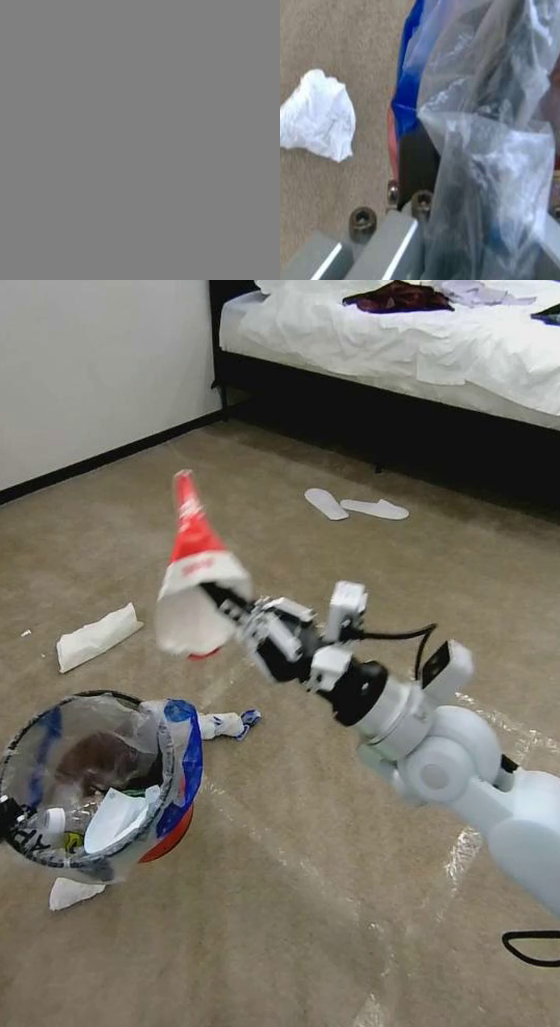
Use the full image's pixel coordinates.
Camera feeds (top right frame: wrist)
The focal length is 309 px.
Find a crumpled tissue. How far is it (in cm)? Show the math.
Location: (314, 115)
Edge pixels: (282, 104), (355, 122)
Apparent size = √((355 − 282)² + (122 − 104)²) = 75 px
True size ≈ 9.8 cm
Distance = focal length × true size / apparent size = 309 × 9.8 / 75 = 40.4 cm
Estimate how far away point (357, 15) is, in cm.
45.6
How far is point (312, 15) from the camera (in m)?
0.427
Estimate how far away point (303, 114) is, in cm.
38.6
